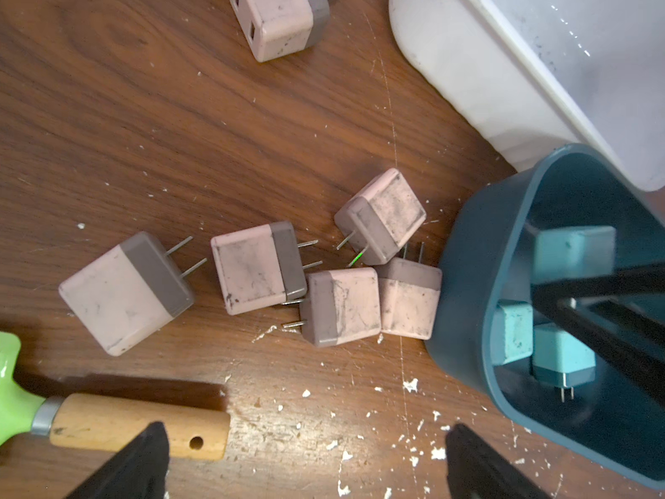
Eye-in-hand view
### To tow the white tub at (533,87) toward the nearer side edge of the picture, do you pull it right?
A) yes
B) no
A) yes

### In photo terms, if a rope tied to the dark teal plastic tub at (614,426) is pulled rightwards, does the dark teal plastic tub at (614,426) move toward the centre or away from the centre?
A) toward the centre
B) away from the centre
B) away from the centre

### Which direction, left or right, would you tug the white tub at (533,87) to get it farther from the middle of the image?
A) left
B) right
B) right

